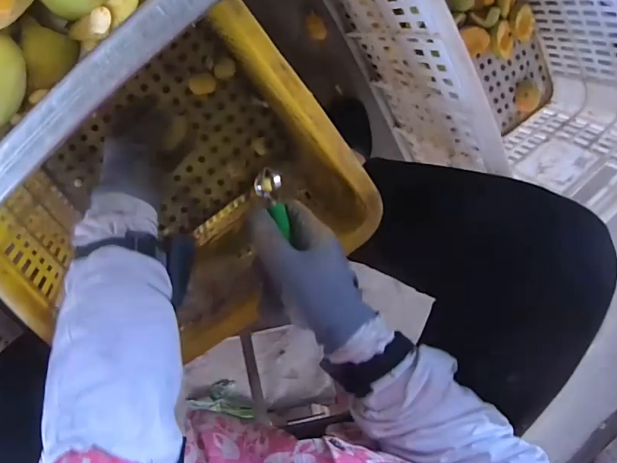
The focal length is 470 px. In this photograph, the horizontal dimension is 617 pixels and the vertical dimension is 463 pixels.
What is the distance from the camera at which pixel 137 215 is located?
394 mm

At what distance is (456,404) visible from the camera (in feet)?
1.135

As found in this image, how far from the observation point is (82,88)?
0.186 metres

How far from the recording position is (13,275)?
1.319ft

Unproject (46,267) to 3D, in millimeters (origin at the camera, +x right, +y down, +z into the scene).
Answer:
(-294, 48, 471)

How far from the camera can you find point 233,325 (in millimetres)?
498

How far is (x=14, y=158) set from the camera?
0.619 feet

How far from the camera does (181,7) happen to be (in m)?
0.184

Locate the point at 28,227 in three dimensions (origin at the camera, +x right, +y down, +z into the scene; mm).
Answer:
(-326, 2, 479)

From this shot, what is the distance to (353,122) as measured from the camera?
686 millimetres

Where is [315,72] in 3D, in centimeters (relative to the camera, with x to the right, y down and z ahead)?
(1.3, -22.1, 63.2)

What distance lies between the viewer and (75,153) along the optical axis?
601 millimetres
